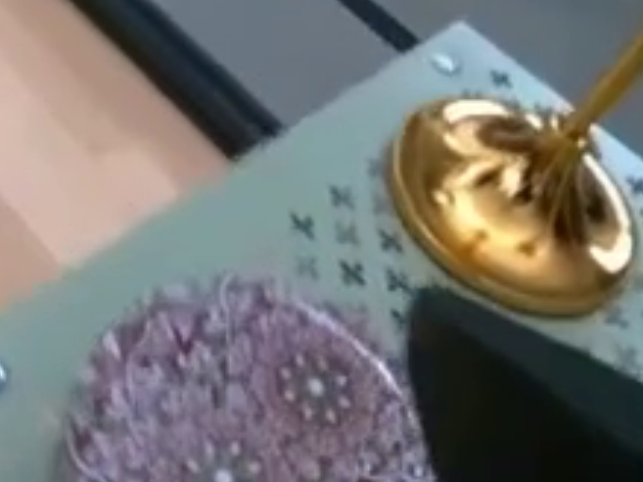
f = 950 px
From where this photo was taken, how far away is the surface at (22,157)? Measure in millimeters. The camera is 383 mm from the surface at (22,157).
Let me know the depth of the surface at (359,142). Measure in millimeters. I'd estimate 261 mm.
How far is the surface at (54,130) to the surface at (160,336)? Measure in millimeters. Estimated: 264 mm.
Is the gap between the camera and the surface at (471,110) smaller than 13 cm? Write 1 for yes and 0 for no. 0
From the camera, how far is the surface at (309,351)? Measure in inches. About 6.4 in from the camera.
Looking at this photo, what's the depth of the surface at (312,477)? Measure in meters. Its depth is about 0.151 m.
